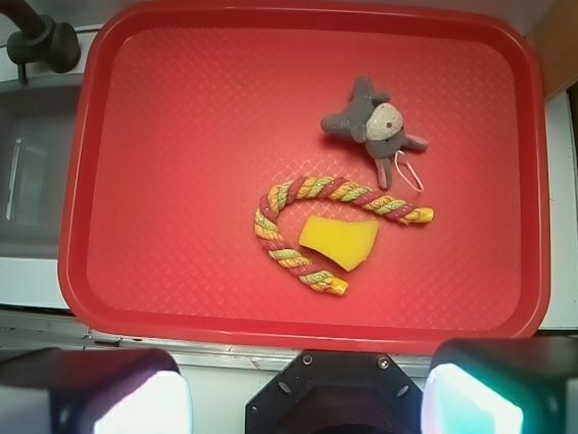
the green sponge length:
60 mm
the green sponge width, estimated:
36 mm
true distance the green sponge at pixel (x=337, y=241) to the red tray at pixel (x=187, y=153):
155 mm
front-most of the grey plush animal, the grey sink:
the grey plush animal
the red tray camera distance:
300 mm
